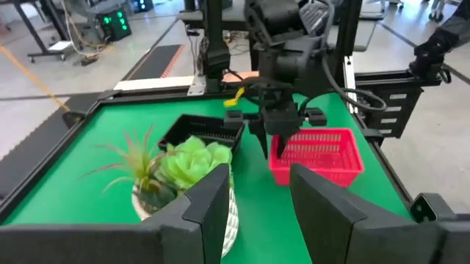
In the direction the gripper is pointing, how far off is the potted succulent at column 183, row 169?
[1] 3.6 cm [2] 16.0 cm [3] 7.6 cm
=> [2]
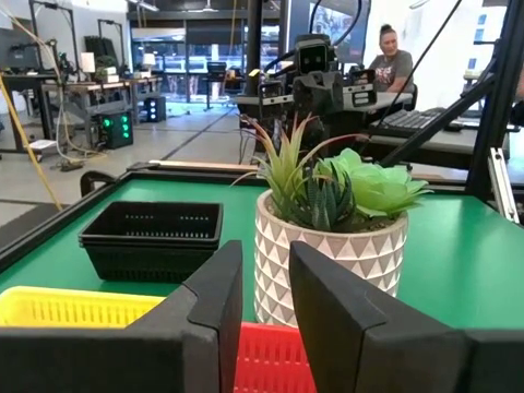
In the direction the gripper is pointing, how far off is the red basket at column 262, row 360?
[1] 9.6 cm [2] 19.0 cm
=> [1]
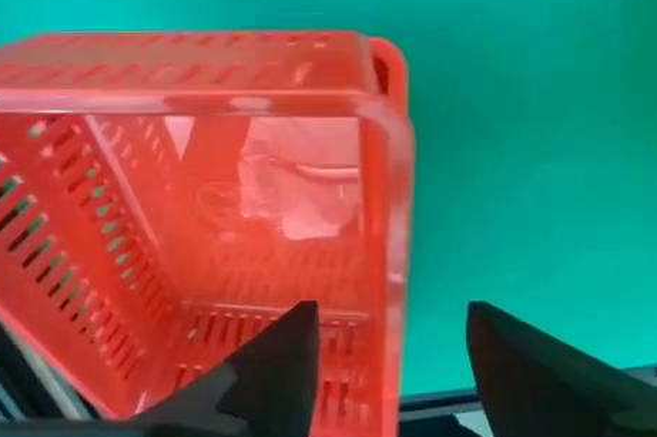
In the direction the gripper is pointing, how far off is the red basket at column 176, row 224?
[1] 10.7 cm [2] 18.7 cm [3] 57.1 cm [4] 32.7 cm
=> [1]
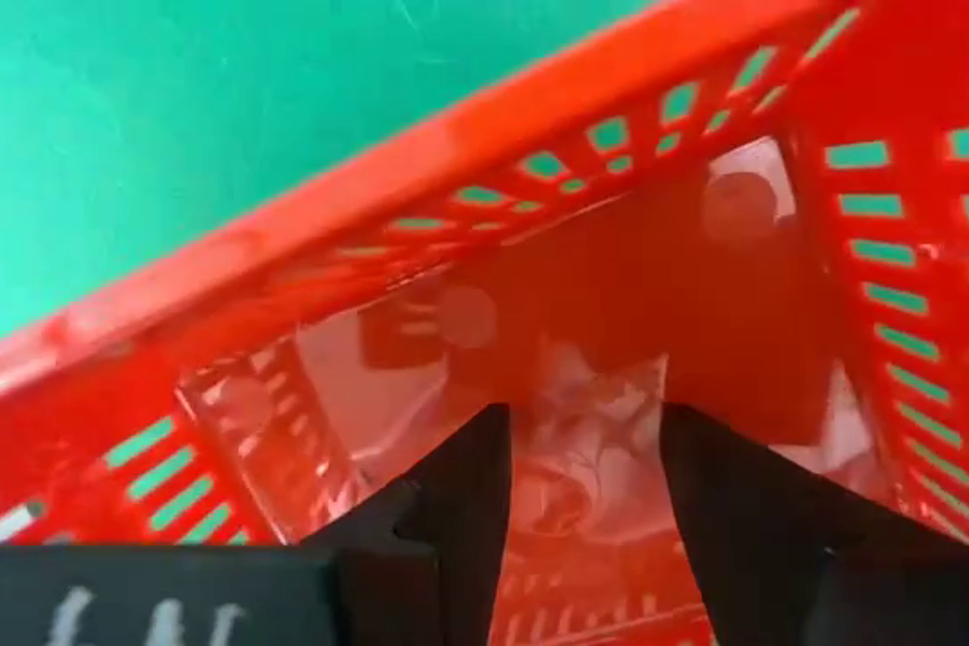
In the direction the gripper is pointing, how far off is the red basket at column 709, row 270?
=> 0.7 cm
